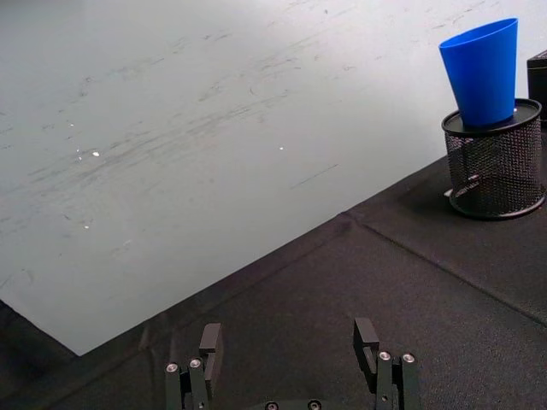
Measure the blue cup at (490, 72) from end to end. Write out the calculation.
Actual size ≈ 9.3 cm
Endpoints: (476, 28), (505, 119)
Size in pixels = √((505 - 476)² + (119 - 28)²) = 96 px
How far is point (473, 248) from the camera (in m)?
0.32
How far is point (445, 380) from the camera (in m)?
0.23
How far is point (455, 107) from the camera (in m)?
0.80
